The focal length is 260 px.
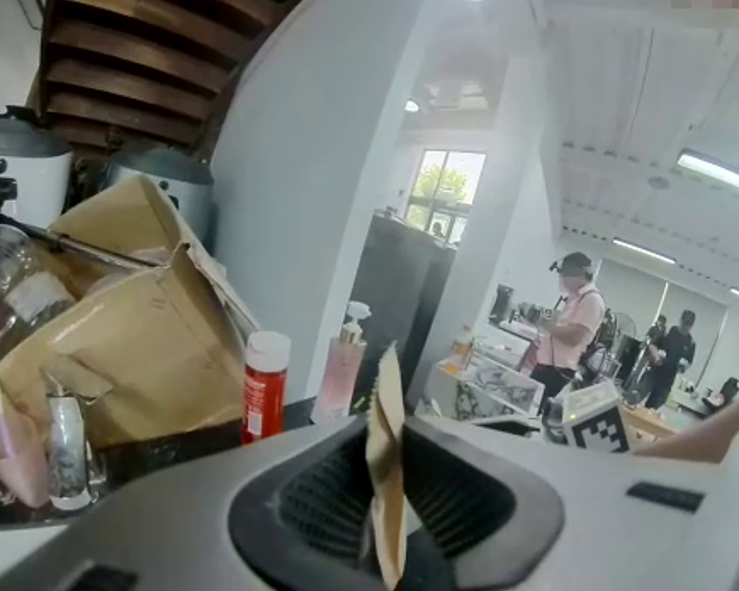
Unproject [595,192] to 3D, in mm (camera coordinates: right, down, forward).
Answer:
(3329, -1546, 2835)

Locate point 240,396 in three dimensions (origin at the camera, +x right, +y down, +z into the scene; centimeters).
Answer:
(-22.7, 17.6, 41.0)

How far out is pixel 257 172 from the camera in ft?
3.850

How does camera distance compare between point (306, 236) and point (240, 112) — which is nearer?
point (306, 236)

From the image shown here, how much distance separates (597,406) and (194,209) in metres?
1.484

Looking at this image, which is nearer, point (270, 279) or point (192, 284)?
point (192, 284)

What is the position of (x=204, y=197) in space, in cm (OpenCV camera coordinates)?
(-82.5, -48.2, 112.4)

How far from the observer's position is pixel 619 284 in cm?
396.7

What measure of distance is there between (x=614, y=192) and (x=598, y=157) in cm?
106.3

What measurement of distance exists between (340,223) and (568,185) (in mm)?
4121

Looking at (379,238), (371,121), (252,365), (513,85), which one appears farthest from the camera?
(513,85)

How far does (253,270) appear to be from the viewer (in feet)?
3.749

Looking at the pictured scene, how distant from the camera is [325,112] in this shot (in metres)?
0.839

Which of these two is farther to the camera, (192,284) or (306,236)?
(306,236)

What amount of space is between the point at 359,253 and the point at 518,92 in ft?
4.740

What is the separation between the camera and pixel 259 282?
43.52 inches

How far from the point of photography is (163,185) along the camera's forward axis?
0.905 metres

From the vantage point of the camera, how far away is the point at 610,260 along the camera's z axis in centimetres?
408.1

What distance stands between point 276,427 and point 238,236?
3.930 feet

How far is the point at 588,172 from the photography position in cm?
226.4

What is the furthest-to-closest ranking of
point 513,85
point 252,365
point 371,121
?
point 513,85 > point 371,121 > point 252,365

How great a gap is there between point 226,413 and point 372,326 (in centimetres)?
77.2

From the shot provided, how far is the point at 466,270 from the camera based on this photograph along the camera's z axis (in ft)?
4.509
